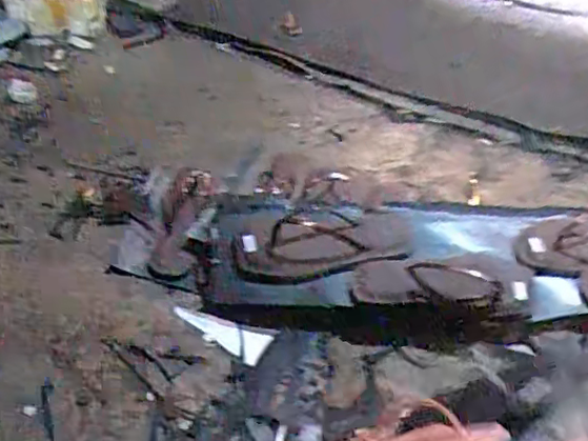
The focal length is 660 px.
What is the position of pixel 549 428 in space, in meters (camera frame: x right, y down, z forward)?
(0.295, 0.240, 0.739)

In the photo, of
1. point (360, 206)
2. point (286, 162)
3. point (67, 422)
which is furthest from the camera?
point (286, 162)

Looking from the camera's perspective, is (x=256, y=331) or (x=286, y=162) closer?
(x=256, y=331)

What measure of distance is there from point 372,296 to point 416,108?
493 millimetres

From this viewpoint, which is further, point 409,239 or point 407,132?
point 407,132

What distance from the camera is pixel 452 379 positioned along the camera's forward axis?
810mm

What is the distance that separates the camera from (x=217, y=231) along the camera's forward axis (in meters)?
0.897

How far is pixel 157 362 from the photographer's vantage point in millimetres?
793

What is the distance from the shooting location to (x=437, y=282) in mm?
852

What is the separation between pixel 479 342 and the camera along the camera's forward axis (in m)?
0.818

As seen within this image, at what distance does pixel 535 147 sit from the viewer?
3.846 ft

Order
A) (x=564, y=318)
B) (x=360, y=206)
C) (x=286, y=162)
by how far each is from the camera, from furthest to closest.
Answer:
(x=286, y=162)
(x=360, y=206)
(x=564, y=318)

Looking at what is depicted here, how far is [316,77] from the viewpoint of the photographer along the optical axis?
4.027 ft

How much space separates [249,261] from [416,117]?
0.509m

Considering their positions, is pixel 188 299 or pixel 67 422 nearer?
pixel 67 422

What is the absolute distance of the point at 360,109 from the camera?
4.109 feet

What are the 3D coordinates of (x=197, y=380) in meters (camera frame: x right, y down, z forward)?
(-0.117, 0.193, 0.791)

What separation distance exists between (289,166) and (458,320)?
472 mm

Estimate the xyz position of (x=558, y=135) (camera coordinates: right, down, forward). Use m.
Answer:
(0.478, -0.154, 1.179)

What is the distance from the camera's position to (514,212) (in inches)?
36.10

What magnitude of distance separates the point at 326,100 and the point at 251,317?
510mm

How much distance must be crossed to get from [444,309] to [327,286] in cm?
15.8

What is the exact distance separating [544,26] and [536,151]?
620 mm
